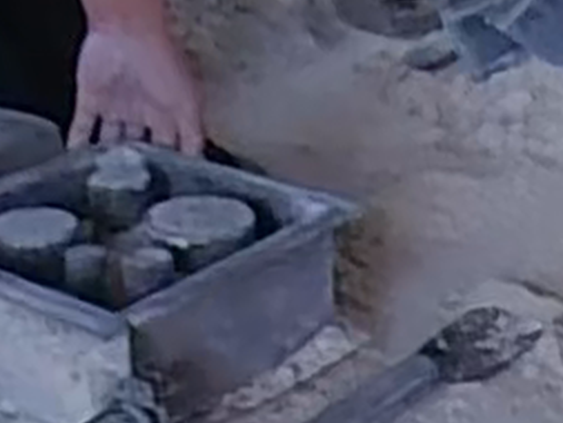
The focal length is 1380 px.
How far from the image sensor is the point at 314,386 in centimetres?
95.0

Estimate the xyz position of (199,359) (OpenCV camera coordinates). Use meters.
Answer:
(-0.053, 0.096, 0.906)

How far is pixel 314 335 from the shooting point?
0.964 meters

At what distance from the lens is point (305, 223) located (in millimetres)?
926

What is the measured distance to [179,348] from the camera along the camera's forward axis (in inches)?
33.89

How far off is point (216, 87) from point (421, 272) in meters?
0.494

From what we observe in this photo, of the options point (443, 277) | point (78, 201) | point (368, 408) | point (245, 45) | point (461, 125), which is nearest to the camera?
point (368, 408)

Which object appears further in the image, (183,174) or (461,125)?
(461,125)

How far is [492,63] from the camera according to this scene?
4.809 feet

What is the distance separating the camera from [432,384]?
3.100ft

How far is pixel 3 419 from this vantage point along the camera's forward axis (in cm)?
90.4

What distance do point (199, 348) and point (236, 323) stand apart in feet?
0.095

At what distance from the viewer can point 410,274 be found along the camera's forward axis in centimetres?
110.8

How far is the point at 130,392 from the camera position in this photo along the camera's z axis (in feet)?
2.689

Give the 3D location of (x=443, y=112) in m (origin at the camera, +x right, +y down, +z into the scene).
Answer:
(0.168, -0.103, 1.424)

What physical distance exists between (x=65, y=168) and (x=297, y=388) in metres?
0.234

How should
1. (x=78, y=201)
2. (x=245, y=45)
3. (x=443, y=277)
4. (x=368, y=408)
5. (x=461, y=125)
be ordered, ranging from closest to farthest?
(x=368, y=408), (x=78, y=201), (x=443, y=277), (x=461, y=125), (x=245, y=45)

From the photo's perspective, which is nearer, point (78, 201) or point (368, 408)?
point (368, 408)

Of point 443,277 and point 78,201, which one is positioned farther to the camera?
point 443,277

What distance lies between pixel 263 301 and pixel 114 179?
0.523 ft

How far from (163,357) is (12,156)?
324mm

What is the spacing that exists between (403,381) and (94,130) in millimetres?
313

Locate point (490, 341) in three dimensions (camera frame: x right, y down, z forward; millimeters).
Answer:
(153, 96, 1008)
